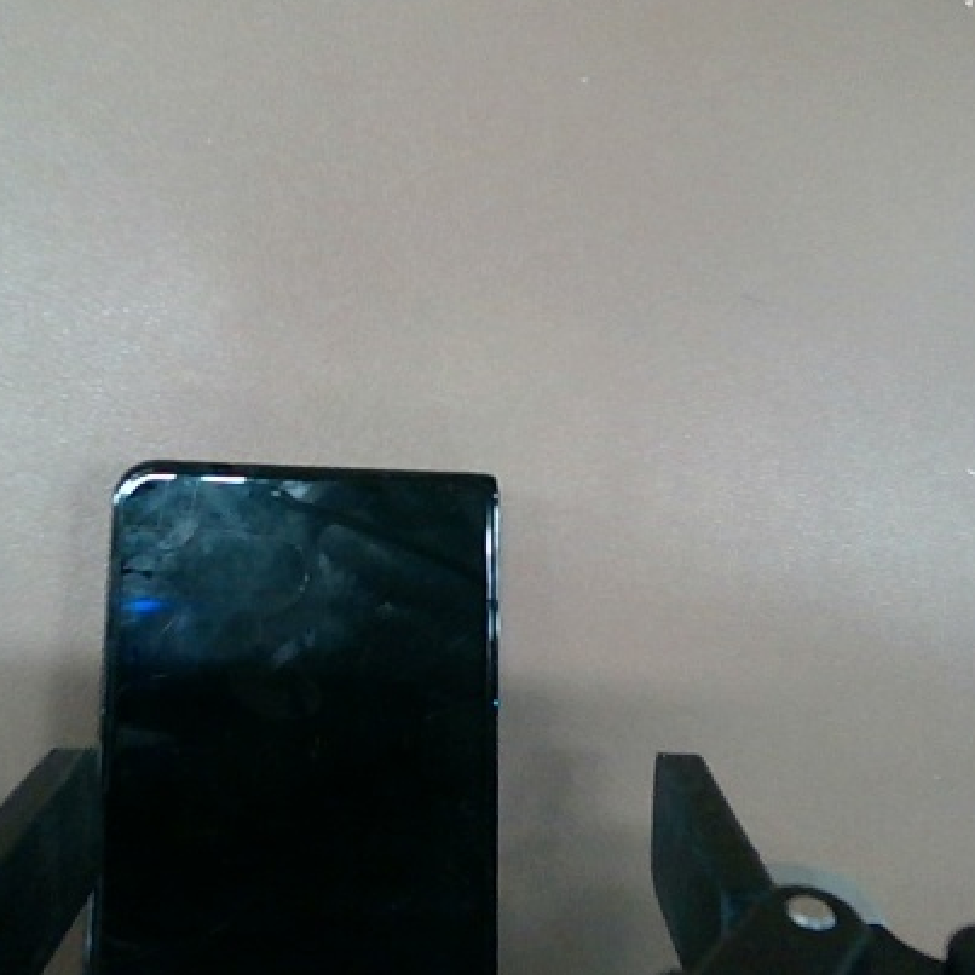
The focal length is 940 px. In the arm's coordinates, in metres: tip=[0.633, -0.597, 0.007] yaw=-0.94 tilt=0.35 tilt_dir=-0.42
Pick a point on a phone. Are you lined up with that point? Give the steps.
Phone: at (303, 697)
Where the gripper would land: (379, 773)
Error right in the image ≈ -0.015 m
Error up in the image ≈ 0.017 m
Image right, in the arm's axes = (cos(yaw), sin(yaw)) = (cos(-0.94), sin(-0.94)) = (0.590, -0.808)
Image up, in the arm's axes = (-sin(yaw), cos(yaw)) = (0.808, 0.590)
Move = error right * image right + error up * image up = -0.015 * (0.590, -0.808) + 0.017 * (0.808, 0.590) = (0.005, 0.022) m
Target = tip + move = (0.633, -0.597) + (0.005, 0.022) = (0.638, -0.575) m
Distance to move = sqrt(0.005^2 + 0.022^2) = 0.023 m
Lined up (within 0.02 m)? 0.023 >= 0.02, so no
